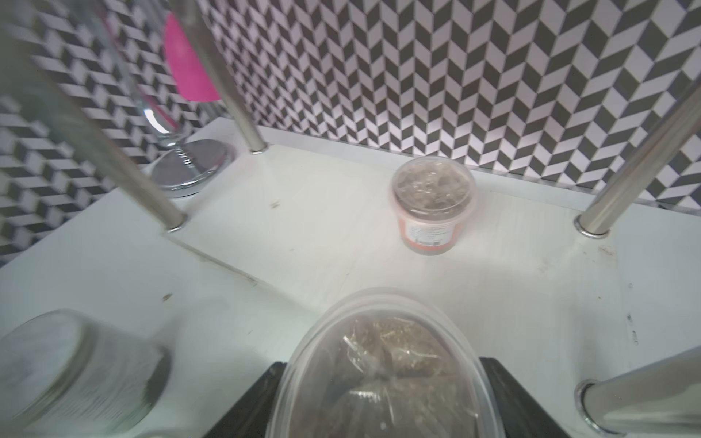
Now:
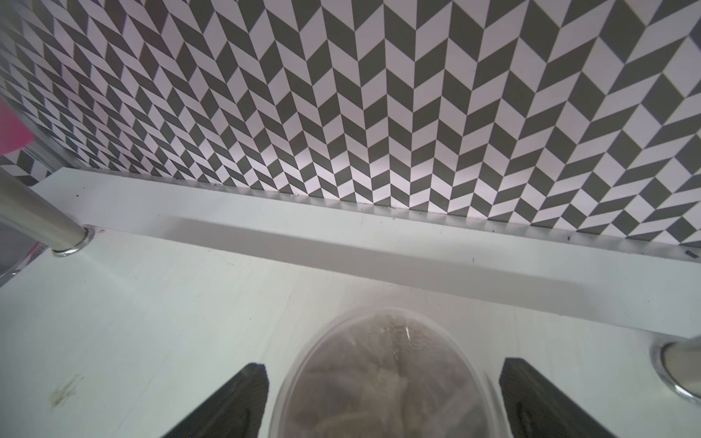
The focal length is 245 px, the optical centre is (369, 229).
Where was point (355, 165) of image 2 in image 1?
[417, 124]
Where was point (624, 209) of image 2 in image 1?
[610, 167]
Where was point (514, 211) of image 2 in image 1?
[528, 166]
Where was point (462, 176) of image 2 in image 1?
[491, 135]
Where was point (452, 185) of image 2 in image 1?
[484, 142]
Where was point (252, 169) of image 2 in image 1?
[344, 124]
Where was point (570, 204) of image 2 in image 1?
[569, 161]
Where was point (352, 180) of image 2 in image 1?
[413, 135]
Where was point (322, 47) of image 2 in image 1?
[410, 43]
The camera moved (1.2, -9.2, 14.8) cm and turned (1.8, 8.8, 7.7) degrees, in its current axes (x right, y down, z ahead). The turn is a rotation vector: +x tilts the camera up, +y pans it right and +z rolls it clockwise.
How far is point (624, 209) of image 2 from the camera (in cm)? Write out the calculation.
In image 1: (610, 167)
Lens distortion: small
Corrected for the turn = (610, 167) rotated by (-1.8, -8.8, -7.7) degrees = (536, 157)
Parallax in x = 536 − 624 = -88 px
Pixels from centre = 536 − 369 = 167 px
Depth = (focal length × move right − pixels from centre × move ahead) / parallax = (245 × 1.2 − 167 × 14.8) / (-88) = (294 − 2471.6) / (-88) = -2177.6 / (-88) = 24.7 cm
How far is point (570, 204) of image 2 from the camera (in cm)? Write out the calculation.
In image 1: (569, 161)
Lens distortion: small
Corrected for the turn = (569, 161) rotated by (-1.8, -8.8, -7.7) degrees = (503, 155)
Parallax in x = 503 − 570 = -67 px
Pixels from centre = 503 − 369 = 134 px
Depth = (focal length × move right − pixels from centre × move ahead) / parallax = (245 × 1.2 − 134 × 14.8) / (-67) = (294 − 1983.2) / (-67) = -1689.2 / (-67) = 25.2 cm
